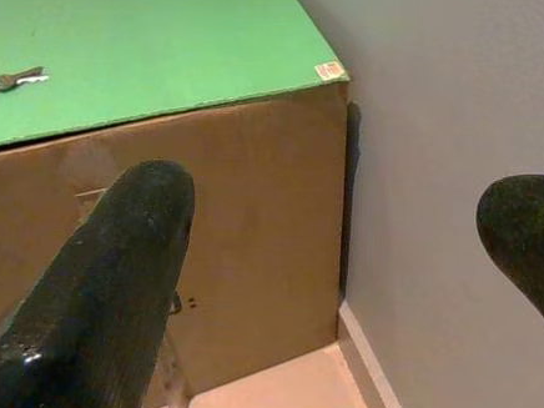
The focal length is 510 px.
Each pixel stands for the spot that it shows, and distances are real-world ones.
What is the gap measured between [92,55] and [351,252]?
1.283ft

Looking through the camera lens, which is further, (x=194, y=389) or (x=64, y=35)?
(x=194, y=389)

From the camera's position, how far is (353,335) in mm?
735

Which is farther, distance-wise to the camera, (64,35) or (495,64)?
(64,35)

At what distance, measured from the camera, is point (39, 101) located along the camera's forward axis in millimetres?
447

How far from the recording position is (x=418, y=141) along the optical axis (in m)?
0.414

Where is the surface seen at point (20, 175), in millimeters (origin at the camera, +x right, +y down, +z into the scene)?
(-205, -24, 431)

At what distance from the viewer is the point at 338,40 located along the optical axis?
1.698ft

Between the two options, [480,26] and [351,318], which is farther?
[351,318]

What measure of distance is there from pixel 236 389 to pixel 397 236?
0.417 m

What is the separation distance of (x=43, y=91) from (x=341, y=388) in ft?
1.938

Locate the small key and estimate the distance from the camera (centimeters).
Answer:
[8, 77], 47.4 centimeters

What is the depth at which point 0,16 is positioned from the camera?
23.19 inches

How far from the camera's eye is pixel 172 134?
0.439 meters

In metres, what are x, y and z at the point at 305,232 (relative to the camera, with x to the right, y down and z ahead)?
(0.038, 0.032, 0.593)

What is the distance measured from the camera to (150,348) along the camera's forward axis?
0.080 metres

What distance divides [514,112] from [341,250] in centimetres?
44.3

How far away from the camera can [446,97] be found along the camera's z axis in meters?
0.358
